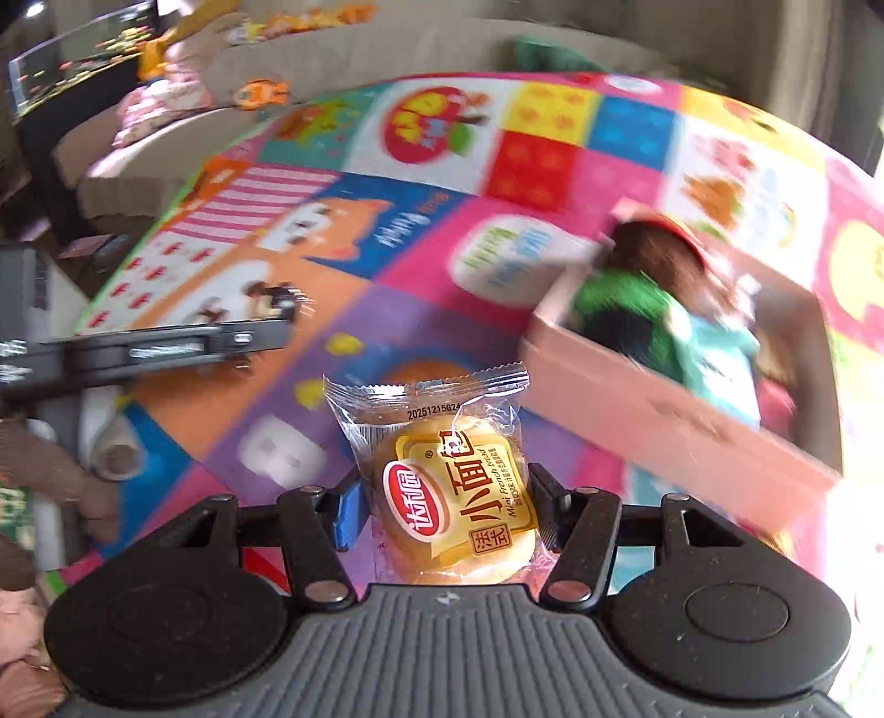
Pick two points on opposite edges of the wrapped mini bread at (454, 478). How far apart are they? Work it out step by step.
Actual size ≈ 4.8 cm
Opposite edges: (365, 487), (528, 471)
Apparent size = √((528 - 365)² + (487 - 471)²) = 164 px
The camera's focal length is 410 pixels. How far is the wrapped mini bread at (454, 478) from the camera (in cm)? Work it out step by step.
Depth = focal length × actual size / apparent size = 410 × 4.8 / 164 = 12.0 cm
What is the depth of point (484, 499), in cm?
11.2
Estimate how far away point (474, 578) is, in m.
0.105
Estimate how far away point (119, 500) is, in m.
0.198
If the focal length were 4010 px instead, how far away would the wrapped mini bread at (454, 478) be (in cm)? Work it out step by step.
Depth = focal length × actual size / apparent size = 4010 × 4.8 / 164 = 117.4 cm
